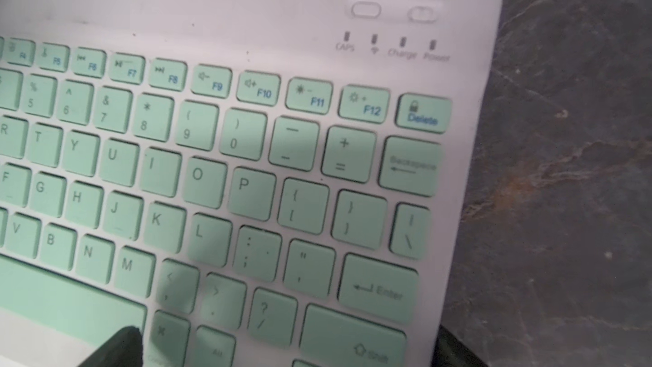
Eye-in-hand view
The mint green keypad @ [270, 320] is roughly 0.015m across.
